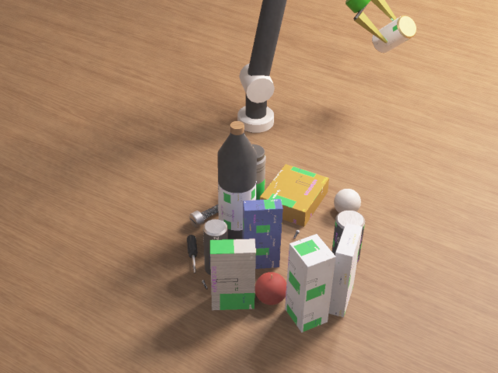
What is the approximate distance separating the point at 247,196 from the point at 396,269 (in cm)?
38.2

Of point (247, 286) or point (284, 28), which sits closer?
point (247, 286)

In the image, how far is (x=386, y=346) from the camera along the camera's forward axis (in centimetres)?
150.2

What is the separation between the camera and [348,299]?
1.569 metres

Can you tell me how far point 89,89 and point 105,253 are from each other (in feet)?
2.384

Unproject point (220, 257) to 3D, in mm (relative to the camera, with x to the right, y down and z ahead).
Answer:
(-57, 144, 1467)

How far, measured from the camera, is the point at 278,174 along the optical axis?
6.087ft

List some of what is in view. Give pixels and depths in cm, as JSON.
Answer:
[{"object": "ball", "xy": [347, 200], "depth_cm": 176.7}]

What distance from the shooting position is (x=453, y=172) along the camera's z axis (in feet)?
6.391

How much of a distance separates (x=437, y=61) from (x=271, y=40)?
2.445 ft

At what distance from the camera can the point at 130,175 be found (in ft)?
6.308

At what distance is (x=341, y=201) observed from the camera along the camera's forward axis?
177.1 cm

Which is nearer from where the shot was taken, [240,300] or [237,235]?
[240,300]

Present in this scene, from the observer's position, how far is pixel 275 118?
213.4 centimetres

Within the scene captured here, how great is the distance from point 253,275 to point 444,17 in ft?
5.119

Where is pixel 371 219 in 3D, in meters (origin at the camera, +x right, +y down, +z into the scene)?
(0.304, 0.082, 1.801)

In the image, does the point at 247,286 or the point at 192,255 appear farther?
the point at 192,255

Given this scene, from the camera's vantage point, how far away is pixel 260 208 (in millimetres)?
1554
